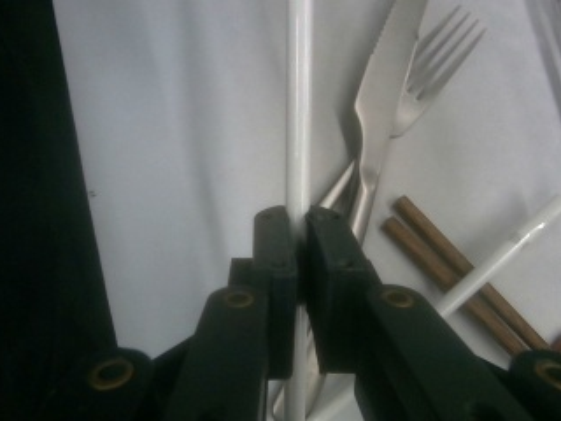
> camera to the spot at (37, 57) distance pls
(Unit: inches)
6in.
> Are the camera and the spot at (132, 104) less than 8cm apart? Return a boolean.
False
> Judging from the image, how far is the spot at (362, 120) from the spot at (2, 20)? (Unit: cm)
17cm.
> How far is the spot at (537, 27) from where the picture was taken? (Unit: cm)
21cm.
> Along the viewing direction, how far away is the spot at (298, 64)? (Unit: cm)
9cm.
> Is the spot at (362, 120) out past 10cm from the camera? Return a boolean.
True
